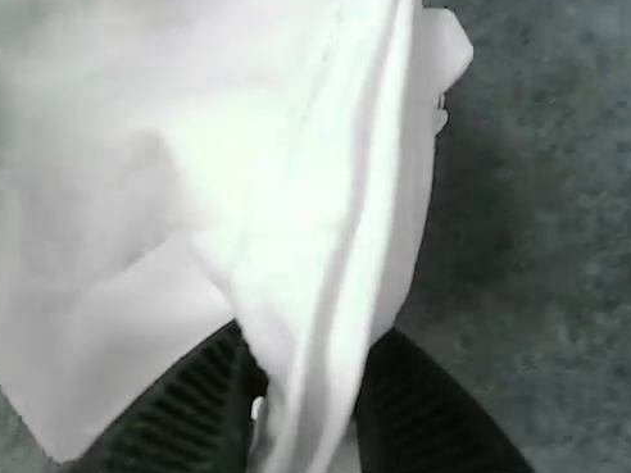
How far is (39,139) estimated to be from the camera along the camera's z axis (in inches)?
7.67

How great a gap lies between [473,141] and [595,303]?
2.68 inches

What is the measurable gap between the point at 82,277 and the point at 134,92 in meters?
0.06

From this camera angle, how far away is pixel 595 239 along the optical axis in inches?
7.57

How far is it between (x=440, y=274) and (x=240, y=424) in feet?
0.38

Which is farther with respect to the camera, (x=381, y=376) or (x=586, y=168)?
(x=586, y=168)

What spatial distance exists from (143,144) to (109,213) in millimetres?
25

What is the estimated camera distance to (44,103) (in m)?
0.19

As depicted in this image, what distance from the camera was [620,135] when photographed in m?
0.19

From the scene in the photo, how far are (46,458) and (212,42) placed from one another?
0.16 m

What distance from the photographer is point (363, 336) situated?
113mm

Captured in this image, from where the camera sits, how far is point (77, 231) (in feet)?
0.63

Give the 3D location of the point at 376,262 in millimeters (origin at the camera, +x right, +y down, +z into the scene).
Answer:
(12, 5, 116)

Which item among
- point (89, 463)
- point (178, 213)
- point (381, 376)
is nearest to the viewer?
point (89, 463)

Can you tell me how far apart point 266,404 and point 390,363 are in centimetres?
2.6

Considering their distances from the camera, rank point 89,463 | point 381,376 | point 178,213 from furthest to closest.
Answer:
1. point 178,213
2. point 381,376
3. point 89,463

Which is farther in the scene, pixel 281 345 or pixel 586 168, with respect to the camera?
pixel 586 168

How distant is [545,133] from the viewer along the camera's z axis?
7.72 inches

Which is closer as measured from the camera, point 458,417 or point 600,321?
point 458,417

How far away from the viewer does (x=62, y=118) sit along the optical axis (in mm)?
193

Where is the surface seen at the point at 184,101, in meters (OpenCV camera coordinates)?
(-0.041, -0.042, 0.184)

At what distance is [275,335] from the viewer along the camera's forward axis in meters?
0.12

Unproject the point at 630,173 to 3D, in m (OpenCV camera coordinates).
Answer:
(0.105, -0.021, 0.191)
